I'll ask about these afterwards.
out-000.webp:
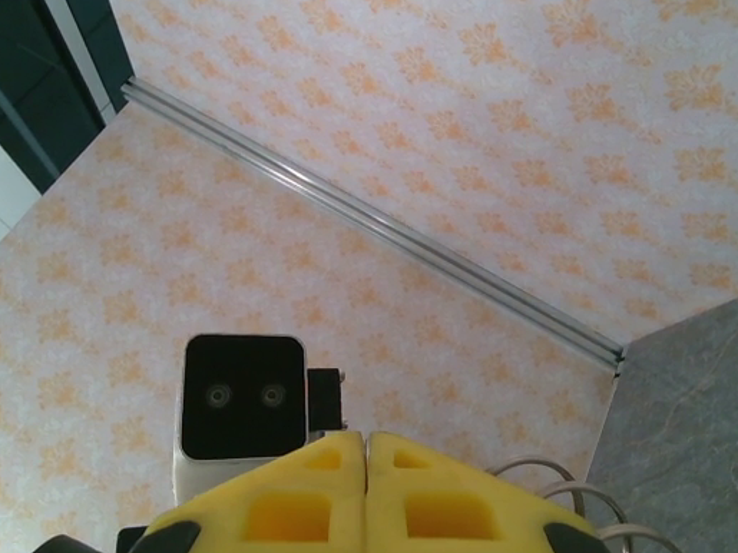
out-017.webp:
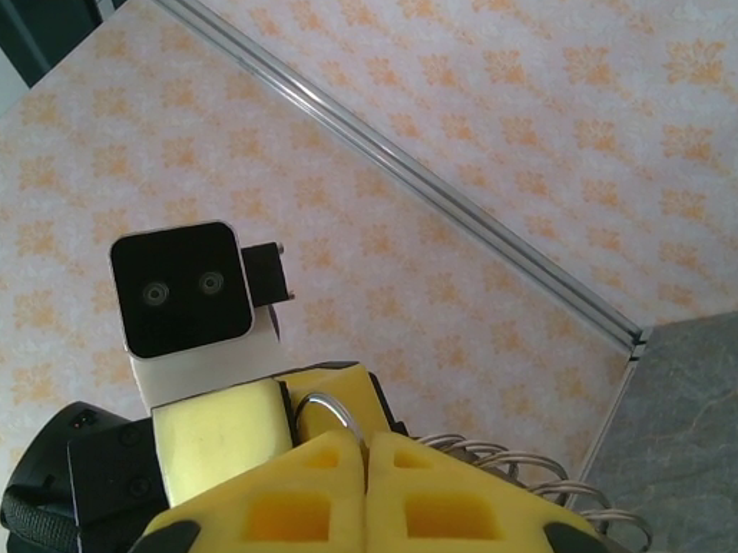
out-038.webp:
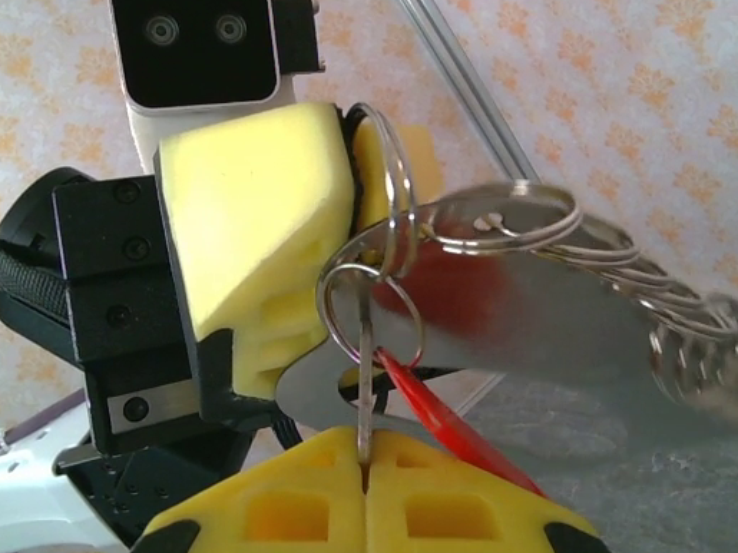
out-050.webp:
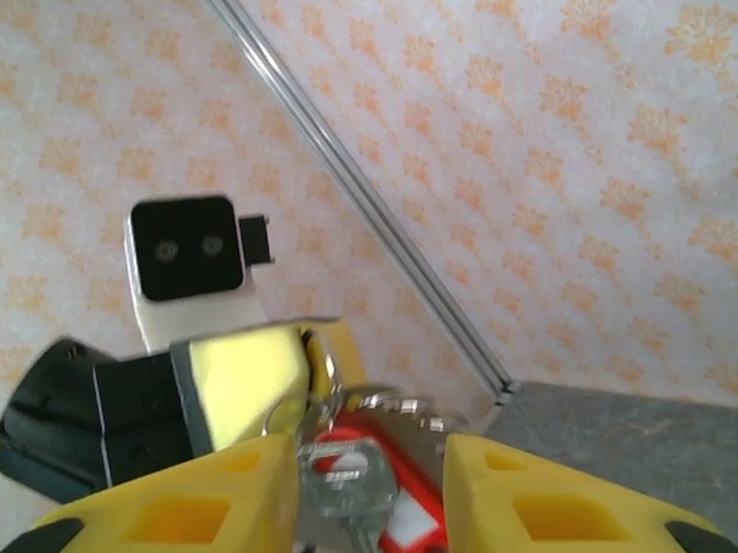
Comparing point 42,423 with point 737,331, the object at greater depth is point 737,331.
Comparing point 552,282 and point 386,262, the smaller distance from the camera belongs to point 552,282.
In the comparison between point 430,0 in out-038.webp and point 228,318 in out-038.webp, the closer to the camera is point 228,318 in out-038.webp.
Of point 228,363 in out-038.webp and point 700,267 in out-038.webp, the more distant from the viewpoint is point 700,267 in out-038.webp.
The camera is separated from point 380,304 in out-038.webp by 90 mm.
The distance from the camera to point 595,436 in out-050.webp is 744 mm.
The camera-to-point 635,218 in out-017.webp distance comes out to 671 mm.
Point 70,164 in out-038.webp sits 676 mm from the camera.
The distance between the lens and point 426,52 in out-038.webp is 796 mm.
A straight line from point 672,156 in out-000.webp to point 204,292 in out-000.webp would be 668 mm long.
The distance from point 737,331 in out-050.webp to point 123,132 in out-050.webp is 803 mm.
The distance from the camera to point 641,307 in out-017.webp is 826 mm.
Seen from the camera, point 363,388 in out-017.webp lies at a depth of 129 mm.
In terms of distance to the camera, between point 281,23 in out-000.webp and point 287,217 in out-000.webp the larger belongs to point 287,217 in out-000.webp.
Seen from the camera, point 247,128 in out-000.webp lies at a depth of 926 mm.
